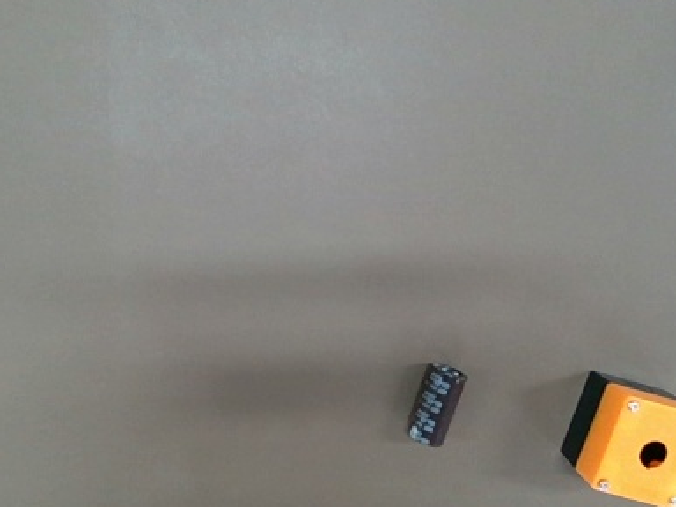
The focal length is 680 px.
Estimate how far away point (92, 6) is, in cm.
50.3
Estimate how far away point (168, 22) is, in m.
0.505
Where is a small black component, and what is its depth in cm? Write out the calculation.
Position in the image: (442, 384)
Opposite edges: (421, 443), (448, 367)
Size in pixels = sqrt((448 - 421)^2 + (443 - 367)^2) = 81 px
Physical size: about 6.5 cm
Depth = focal length * physical size / size in pixels = 680 * 6.5 / 81 = 54.6 cm
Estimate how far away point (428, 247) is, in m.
0.538
